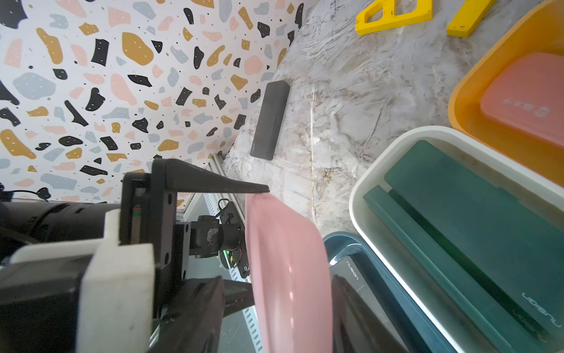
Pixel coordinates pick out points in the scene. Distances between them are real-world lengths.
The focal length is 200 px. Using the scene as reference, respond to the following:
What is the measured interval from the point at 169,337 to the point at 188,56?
59.8 cm

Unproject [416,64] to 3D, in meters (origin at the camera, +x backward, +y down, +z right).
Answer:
(-0.328, -0.171, 0.231)

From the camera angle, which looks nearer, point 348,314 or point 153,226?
point 348,314

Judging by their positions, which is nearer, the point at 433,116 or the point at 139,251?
the point at 139,251

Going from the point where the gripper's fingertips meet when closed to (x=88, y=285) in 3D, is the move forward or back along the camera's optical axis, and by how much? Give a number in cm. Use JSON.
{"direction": "back", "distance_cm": 3.4}

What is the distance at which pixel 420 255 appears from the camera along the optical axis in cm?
22.6

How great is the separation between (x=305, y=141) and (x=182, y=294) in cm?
36.5

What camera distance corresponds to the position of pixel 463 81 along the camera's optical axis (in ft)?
0.753

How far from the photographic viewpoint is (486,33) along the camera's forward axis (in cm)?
27.5

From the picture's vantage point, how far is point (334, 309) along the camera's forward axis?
0.086 metres

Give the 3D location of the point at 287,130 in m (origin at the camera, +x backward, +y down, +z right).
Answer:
(-0.501, -0.106, 0.024)

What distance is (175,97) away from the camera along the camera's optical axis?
55.9 centimetres

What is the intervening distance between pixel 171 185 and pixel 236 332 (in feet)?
1.681

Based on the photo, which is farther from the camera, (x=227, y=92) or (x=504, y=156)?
(x=227, y=92)

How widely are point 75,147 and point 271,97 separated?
1.740 ft

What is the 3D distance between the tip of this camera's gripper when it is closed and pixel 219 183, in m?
0.085

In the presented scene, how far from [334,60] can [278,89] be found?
0.145 m

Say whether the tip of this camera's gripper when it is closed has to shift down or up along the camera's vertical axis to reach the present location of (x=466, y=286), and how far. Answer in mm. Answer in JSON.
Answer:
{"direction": "down", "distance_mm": 54}

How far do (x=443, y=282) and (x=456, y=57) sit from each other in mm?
296

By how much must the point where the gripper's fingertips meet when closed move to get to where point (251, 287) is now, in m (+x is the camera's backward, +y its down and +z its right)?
(-0.074, 0.039, -0.023)

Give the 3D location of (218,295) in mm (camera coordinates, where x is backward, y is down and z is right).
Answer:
(-88, 50, -26)

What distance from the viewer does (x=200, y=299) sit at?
7.7cm

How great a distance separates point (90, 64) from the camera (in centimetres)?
43.8

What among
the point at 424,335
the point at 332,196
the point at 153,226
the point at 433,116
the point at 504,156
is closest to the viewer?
the point at 153,226

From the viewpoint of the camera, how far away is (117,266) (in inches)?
2.77

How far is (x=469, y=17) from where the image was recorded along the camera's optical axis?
0.279 m

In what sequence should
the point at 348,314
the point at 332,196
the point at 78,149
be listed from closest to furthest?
1. the point at 348,314
2. the point at 332,196
3. the point at 78,149
